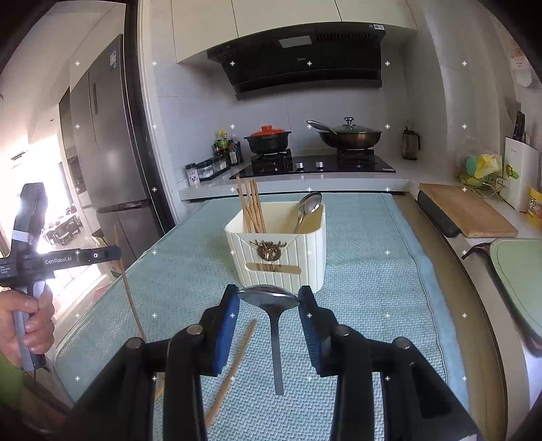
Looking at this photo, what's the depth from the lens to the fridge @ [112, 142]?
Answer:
862 mm.
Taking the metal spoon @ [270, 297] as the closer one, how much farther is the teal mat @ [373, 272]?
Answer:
251 mm.
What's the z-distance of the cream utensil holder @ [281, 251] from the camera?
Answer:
319 mm.
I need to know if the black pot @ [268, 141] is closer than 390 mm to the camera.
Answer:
No.
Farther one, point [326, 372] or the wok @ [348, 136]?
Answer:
The wok @ [348, 136].
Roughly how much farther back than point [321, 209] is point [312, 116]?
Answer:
747 mm.
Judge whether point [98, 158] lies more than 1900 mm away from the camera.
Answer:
No.
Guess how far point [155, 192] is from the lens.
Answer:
918 mm.
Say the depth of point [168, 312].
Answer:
360 mm.
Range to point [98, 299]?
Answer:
399 mm.
